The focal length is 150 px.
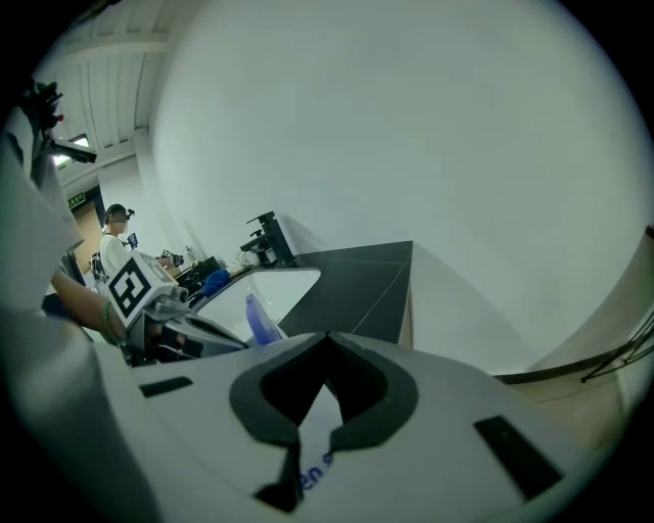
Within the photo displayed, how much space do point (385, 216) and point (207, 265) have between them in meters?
1.179

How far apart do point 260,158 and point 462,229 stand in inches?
23.07

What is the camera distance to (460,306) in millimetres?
348

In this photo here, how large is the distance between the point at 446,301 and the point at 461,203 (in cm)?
26.6

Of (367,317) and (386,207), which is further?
(386,207)

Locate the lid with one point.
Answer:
(258,320)

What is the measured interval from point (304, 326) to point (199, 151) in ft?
3.008

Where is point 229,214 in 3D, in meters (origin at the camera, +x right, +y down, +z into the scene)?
(-0.462, -0.215, 0.639)

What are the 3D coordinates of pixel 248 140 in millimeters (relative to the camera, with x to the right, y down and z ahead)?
(-256, -387, 394)

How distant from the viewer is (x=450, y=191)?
251mm

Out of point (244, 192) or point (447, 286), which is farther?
point (244, 192)

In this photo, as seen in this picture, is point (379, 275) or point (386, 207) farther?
point (386, 207)

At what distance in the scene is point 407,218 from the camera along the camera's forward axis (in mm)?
323

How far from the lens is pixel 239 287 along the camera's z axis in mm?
586

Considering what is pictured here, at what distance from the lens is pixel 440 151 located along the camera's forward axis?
0.735ft

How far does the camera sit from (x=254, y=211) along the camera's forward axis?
55.3cm

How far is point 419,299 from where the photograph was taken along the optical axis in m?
0.399

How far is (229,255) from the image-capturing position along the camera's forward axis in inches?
32.56
